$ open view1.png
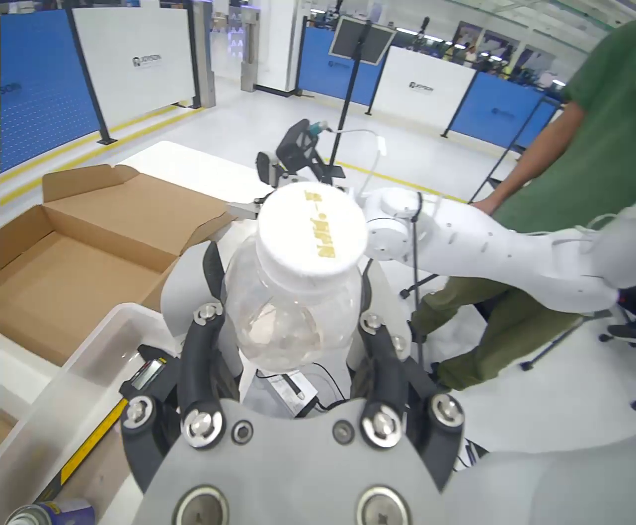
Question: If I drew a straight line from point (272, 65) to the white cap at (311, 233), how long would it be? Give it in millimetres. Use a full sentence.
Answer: The actual distance between point (272, 65) and the white cap at (311, 233) is close to 5102 millimetres.

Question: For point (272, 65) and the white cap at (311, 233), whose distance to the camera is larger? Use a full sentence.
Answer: Of point (272, 65) and the white cap at (311, 233), the one with the larger depth is point (272, 65).

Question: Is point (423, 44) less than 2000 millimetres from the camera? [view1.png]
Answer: No

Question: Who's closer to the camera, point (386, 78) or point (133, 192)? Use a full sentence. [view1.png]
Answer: Looking at point (386, 78) and point (133, 192), what sits nearer the lens is point (133, 192).

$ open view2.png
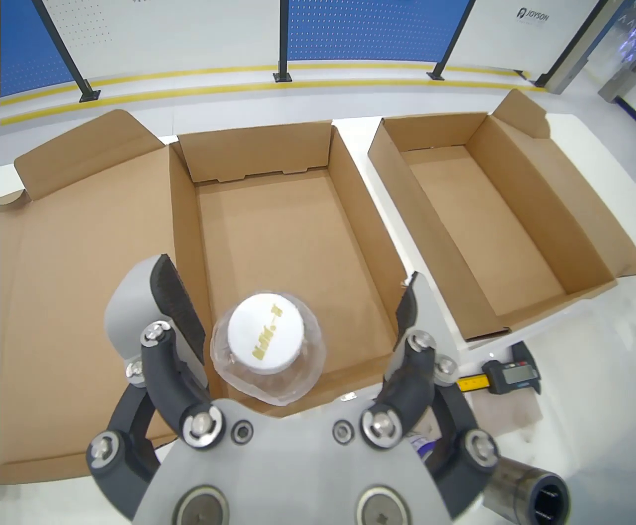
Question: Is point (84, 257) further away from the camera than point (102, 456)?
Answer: Yes

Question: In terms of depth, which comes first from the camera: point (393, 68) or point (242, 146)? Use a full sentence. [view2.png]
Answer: Comparing point (393, 68) with point (242, 146), the nearer to the camera is point (242, 146).

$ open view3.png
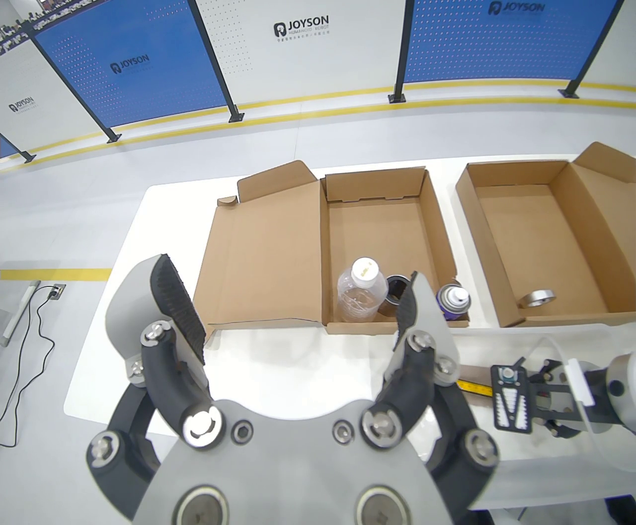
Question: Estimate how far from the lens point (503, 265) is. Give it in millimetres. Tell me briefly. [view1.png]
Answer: The z-distance from the camera to point (503, 265) is 338 millimetres.

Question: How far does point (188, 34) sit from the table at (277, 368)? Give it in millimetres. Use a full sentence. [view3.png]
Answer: Going straight from the table at (277, 368) to point (188, 34) covers 2499 millimetres.

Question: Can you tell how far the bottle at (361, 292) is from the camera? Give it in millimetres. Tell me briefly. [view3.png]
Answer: The depth at the bottle at (361, 292) is 296 millimetres.

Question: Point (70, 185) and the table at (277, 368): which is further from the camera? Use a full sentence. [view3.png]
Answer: As for point (70, 185) and the table at (277, 368), the farther away is point (70, 185).

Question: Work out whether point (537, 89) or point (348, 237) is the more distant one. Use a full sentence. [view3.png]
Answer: When point (537, 89) and point (348, 237) are compared by camera distance, the farther is point (537, 89).

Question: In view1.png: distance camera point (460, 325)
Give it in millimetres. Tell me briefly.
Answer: The picture puts point (460, 325) at a depth of 1439 millimetres.

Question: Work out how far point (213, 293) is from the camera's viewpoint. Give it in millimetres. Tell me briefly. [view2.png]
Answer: Point (213, 293) appears at a camera distance of 278 millimetres.

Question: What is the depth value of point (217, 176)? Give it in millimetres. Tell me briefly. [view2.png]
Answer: Along the camera's viewing axis, point (217, 176) is 334 millimetres out.

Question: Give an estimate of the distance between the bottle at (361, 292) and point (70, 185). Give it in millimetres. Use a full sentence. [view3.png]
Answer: The straight-line distance between the bottle at (361, 292) and point (70, 185) is 3094 millimetres.

